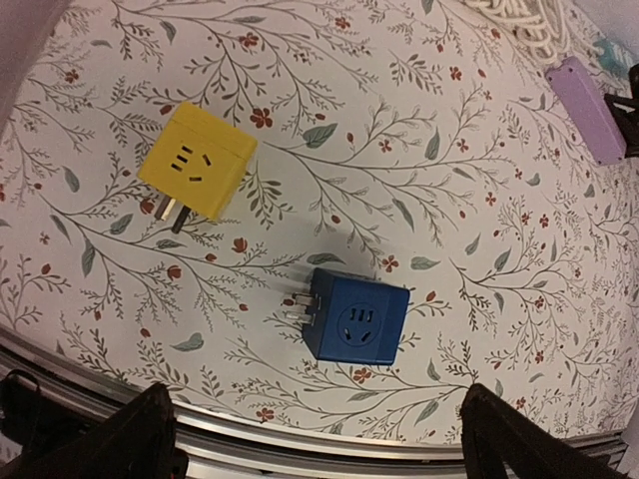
If the photo were rotated 180 degrees, which side of the yellow plug near column 198, row 162 would the blue plug near column 357, row 318 be on, left or right? Return JSON.
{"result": "left"}

Scanning the photo from right to left, which object comes up first: the yellow plug near column 198, row 162 or the blue plug near column 357, row 318? Return JSON.
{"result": "the blue plug"}

If this image loads line by line from the bottom up, which of the blue plug near column 357, row 318 or the yellow plug near column 198, row 162 appears on screen first? Return JSON.
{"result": "the blue plug"}

Scanning the photo from top to bottom, do you reach the yellow plug near column 198, row 162 before the blue plug near column 357, row 318? Return JSON.
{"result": "yes"}

